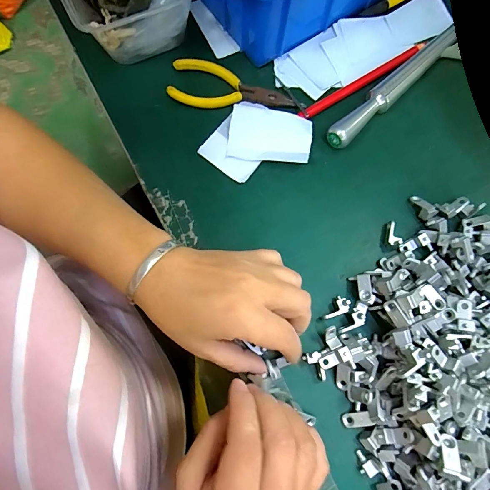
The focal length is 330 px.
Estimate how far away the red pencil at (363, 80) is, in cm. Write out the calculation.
Opposite edges: (302, 116), (425, 44)
Actual size parallel to the image plane ≈ 13.7 cm
Size in the image = sqrt((425 - 302)^2 + (116 - 44)^2) = 143 px
Distance from the camera = focal length * actual size / size in the image = 330 * 13.7 / 143 = 31.6 cm
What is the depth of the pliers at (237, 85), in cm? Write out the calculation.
Opposite edges: (175, 70), (292, 99)
Actual size parallel to the image plane ≈ 11.4 cm
Size in the image = sqrt((292 - 175)^2 + (99 - 70)^2) = 121 px
Distance from the camera = focal length * actual size / size in the image = 330 * 11.4 / 121 = 31.1 cm
